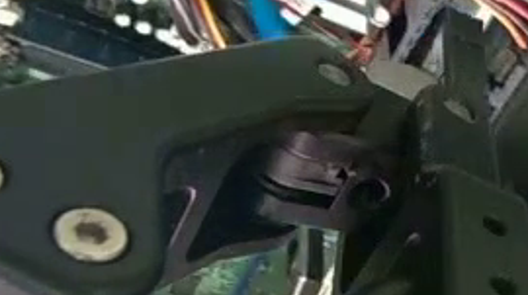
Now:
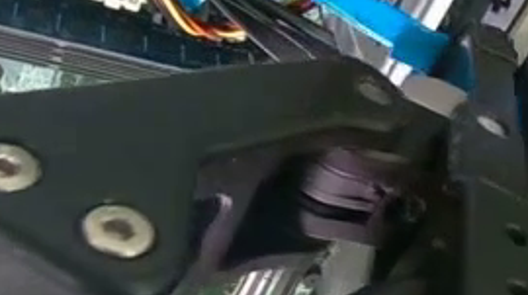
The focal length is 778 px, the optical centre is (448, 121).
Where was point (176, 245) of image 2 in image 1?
on the gripper
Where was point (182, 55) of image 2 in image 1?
hidden
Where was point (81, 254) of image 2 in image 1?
on the gripper
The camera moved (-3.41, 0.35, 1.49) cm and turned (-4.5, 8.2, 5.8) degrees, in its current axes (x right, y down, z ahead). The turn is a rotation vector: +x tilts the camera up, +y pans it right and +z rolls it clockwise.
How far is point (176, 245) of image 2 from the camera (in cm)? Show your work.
In image 1: it moves with the camera, so can't triangulate
Estimated depth ≈ 7.4 cm
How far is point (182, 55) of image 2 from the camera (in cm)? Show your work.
In image 1: hidden, so can't triangulate
Estimated depth ≈ 32.2 cm
